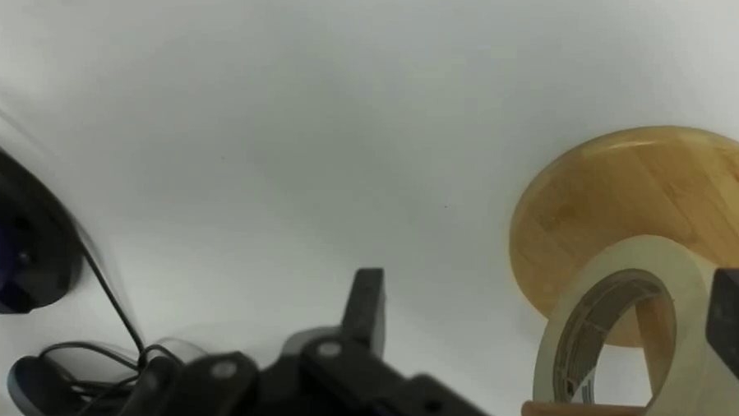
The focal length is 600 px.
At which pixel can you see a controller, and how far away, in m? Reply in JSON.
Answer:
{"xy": [88, 415], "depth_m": 0.527}

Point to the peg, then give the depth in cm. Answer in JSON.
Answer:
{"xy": [582, 413], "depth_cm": 25.1}

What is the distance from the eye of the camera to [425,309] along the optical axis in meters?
0.43

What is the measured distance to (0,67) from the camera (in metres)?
0.39

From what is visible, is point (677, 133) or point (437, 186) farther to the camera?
point (437, 186)

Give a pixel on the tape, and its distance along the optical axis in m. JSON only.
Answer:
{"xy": [691, 325], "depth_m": 0.239}

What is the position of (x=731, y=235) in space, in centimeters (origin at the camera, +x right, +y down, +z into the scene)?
(20.5, 1.6, 32.4)

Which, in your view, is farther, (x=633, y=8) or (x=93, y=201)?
(x=93, y=201)

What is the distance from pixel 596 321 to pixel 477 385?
18.3cm

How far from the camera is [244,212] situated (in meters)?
0.41

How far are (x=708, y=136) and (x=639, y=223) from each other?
6.0 centimetres

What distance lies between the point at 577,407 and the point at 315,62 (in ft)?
0.72

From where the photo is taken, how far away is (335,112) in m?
0.35

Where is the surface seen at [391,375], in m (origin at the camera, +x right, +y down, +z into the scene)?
(0.004, 0.029, 0.104)

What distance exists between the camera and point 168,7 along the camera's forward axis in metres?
0.34

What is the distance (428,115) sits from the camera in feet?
1.11

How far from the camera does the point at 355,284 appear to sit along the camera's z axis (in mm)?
146

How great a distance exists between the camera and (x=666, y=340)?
0.28m

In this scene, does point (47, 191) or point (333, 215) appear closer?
point (333, 215)

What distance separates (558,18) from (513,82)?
0.132 feet
